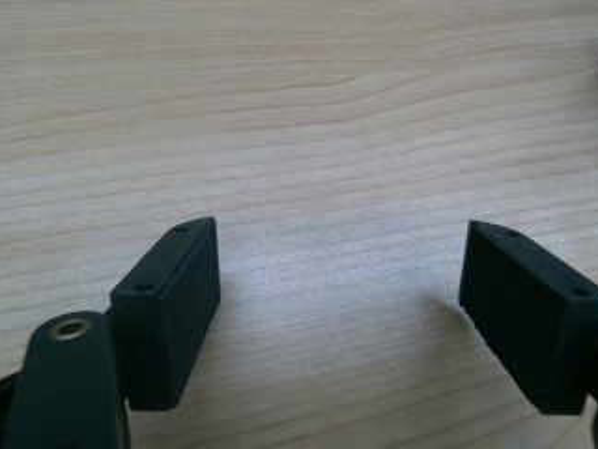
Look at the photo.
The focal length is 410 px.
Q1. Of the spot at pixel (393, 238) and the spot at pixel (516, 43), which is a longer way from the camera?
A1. The spot at pixel (516, 43).

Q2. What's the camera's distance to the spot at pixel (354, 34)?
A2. About 16.7 cm.

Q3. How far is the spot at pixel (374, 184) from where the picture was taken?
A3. About 13.1 cm.

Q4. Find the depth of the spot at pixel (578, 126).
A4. About 14.7 cm.

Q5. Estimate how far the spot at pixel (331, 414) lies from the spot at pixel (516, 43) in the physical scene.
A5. About 16.4 cm.

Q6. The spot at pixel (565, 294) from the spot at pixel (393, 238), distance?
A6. About 6.2 cm.

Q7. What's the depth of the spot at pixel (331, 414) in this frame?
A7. About 9.7 cm.

